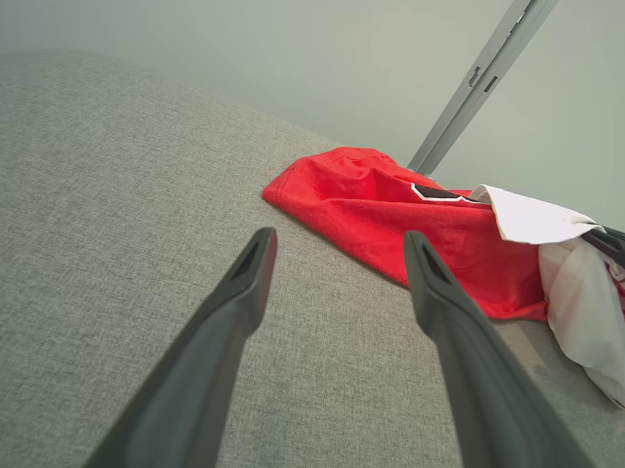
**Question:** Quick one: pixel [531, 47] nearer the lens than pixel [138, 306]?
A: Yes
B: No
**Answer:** B

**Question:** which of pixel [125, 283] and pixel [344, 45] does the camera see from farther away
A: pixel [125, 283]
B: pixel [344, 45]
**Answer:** B

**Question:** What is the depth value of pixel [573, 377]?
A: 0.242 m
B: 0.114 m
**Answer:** A

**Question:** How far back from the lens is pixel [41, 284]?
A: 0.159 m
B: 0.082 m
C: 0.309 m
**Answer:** A

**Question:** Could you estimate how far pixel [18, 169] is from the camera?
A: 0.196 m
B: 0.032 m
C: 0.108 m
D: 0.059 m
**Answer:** A

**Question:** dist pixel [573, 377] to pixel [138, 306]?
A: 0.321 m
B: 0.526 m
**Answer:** A

